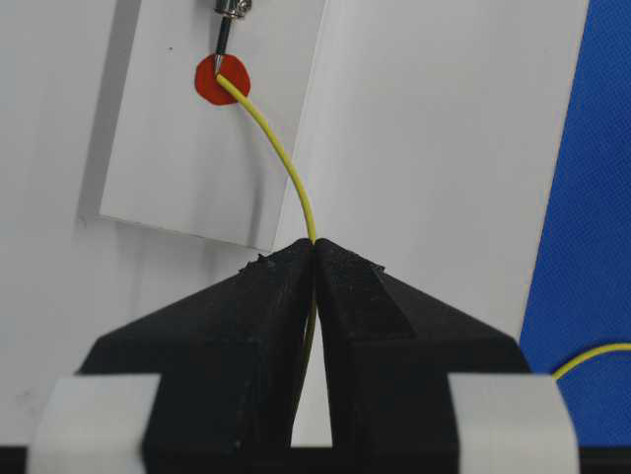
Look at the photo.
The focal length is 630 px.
<question>How much extra distance from the camera does point <555, 94> have compared with point <420, 447> in mm? Format: JSON</question>
<answer>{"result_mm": 159}</answer>
<question>How much extra distance from the camera does point <630, 329> have compared with point <279, 259> in mm? Format: JSON</question>
<answer>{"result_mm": 89}</answer>
<question>For this image, determine the depth of point <106, 240>. Use mm. Format: JSON</question>
<answer>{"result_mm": 212}</answer>
<question>I'd like the distance from the camera to point <616, 48>. Use mm. Format: JSON</question>
<answer>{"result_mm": 221}</answer>
